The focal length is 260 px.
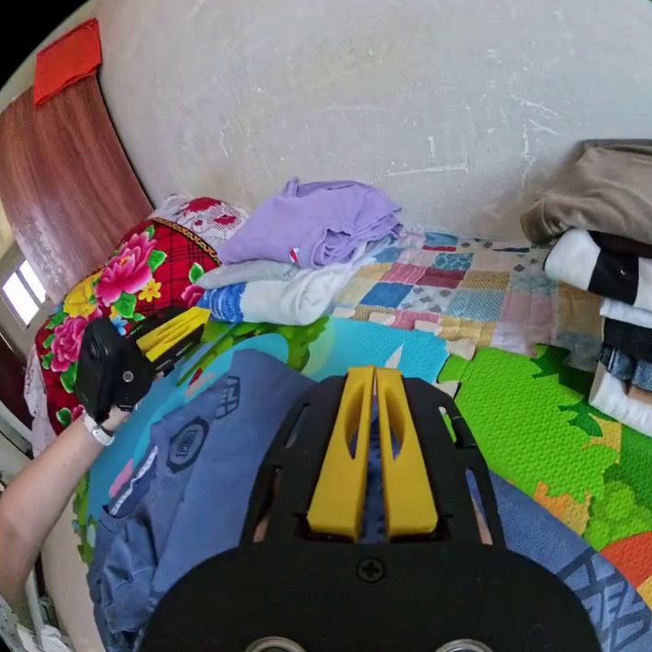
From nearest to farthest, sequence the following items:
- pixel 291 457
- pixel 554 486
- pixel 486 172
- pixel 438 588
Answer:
1. pixel 438 588
2. pixel 291 457
3. pixel 554 486
4. pixel 486 172

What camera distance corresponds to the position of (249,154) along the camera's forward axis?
0.727m

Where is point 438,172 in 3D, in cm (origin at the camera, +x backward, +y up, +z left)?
(-47.5, 33.9, -22.2)

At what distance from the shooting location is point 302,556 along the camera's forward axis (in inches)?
1.60

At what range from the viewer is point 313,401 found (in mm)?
93

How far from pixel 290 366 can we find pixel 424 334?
0.209 metres

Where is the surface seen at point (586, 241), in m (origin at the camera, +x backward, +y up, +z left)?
(-0.129, 0.077, -0.192)

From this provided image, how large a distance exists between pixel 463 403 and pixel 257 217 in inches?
22.85

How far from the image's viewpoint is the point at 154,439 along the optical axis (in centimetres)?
38.2

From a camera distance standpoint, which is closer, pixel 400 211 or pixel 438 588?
pixel 438 588

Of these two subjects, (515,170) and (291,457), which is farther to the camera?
(515,170)

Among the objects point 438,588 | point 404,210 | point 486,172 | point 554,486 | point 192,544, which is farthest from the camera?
point 404,210

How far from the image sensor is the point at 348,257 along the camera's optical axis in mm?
475

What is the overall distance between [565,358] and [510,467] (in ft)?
0.522

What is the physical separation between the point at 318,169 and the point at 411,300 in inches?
18.45

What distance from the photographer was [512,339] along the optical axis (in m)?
0.273

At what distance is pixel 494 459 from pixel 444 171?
0.544 metres

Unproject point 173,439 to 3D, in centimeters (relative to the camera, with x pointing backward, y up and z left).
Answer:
(-37.5, -17.6, 26.7)

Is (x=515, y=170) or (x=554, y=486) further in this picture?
(x=515, y=170)

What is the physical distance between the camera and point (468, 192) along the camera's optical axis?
463mm

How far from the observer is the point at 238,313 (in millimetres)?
531

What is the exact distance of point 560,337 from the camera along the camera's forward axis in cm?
24.0

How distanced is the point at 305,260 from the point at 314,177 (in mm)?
393
